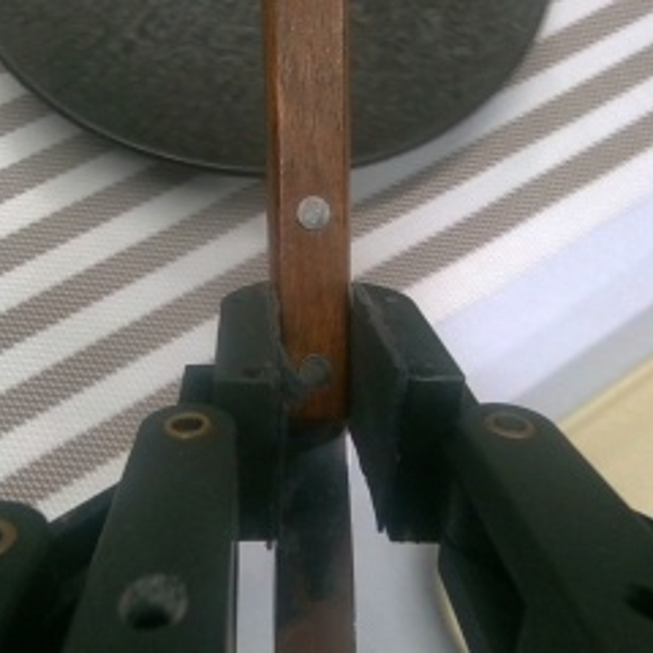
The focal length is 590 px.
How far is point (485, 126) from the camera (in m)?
0.21
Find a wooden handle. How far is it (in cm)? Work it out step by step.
Pixel: (306, 39)
Edges: (267, 209), (346, 209)
Size in the image = 346 - 267 = 79 px
Actual size: about 1.3 cm
Distance = focal length * actual size / size in the image = 590 * 1.3 / 79 = 9.7 cm
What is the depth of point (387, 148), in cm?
18.2
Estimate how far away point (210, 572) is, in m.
0.05
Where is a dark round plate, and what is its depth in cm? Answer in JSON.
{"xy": [142, 66], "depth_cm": 19.4}
